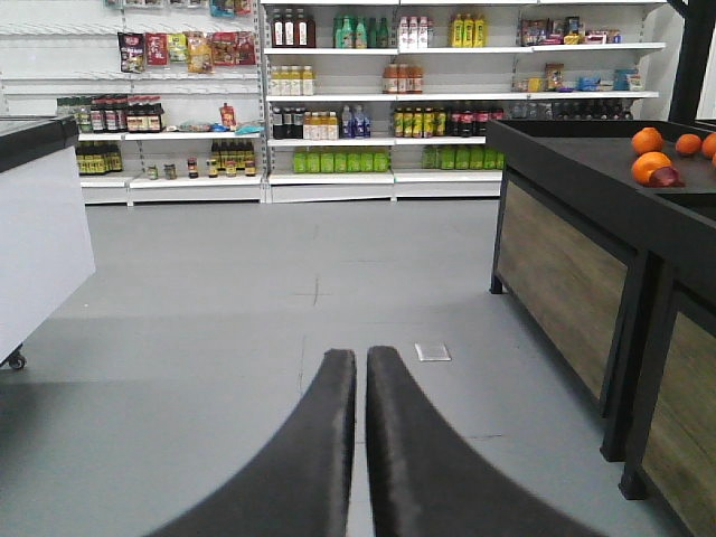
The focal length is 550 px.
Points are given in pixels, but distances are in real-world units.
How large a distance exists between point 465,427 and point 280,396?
57.8 centimetres

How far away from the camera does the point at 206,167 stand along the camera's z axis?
4036 mm

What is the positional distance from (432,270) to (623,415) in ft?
4.62

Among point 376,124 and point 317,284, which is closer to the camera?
point 317,284

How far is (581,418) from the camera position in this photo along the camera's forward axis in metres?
1.62

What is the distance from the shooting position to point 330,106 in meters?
3.97

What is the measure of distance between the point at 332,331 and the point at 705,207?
4.414 ft

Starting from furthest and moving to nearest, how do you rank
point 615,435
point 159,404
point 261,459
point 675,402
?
point 159,404
point 615,435
point 675,402
point 261,459

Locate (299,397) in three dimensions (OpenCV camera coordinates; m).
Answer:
(-0.177, 0.462, 1.744)

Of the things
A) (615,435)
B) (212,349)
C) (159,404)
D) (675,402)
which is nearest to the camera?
(675,402)

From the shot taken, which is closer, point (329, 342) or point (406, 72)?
point (329, 342)

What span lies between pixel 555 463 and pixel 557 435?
115mm

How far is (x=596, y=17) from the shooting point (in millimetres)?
3871

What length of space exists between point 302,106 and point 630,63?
2390 mm

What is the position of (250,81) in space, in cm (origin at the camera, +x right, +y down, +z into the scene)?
(-75.4, -121.8, 397.6)

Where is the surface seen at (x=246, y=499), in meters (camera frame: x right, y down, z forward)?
(-0.013, 0.029, 0.065)

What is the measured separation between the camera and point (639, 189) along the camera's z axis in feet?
3.83

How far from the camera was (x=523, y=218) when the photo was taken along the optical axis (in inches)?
80.90

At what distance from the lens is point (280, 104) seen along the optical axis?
3.93m

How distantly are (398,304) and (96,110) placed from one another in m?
2.69

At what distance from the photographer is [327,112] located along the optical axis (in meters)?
3.88

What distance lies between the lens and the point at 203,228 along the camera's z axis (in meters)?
3.38

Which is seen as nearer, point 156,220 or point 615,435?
point 615,435
